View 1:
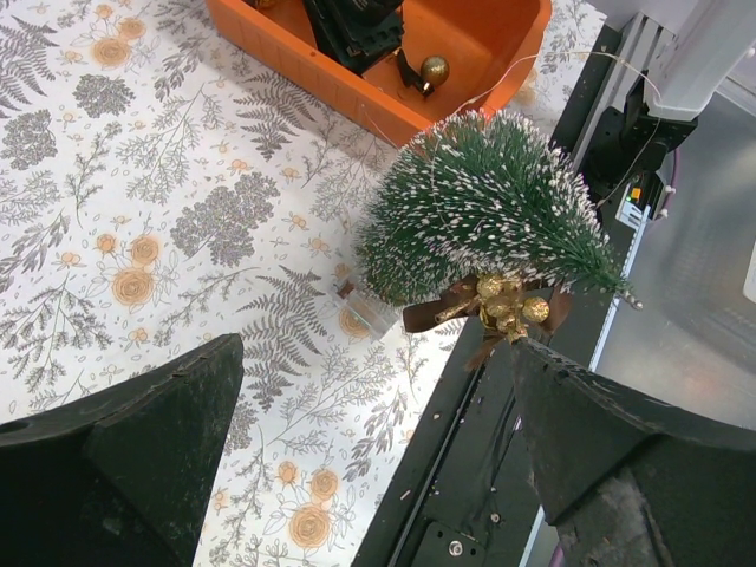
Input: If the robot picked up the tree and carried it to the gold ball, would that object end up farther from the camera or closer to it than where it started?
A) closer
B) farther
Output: B
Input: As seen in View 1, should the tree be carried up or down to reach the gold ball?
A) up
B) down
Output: A
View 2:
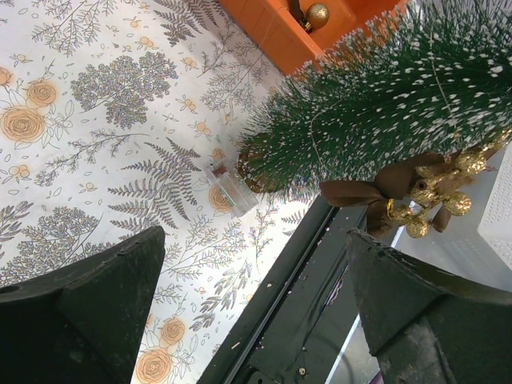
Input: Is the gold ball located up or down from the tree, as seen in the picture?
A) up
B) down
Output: B
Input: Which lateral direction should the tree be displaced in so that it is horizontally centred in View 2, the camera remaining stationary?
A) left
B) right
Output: A
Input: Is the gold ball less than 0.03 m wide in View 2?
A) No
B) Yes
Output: B
